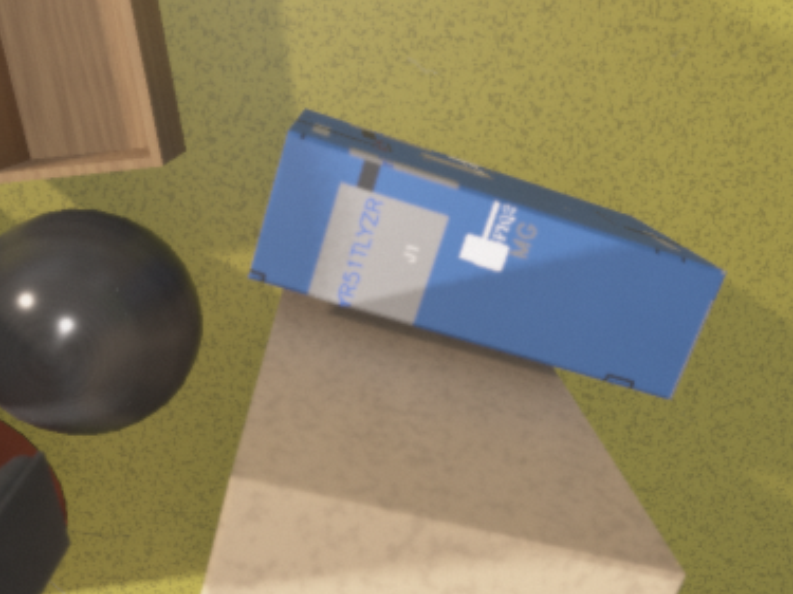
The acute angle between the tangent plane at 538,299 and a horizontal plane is 0°.
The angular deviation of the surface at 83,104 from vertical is 90°.
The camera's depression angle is 75°.
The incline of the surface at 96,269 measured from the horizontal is 48°.
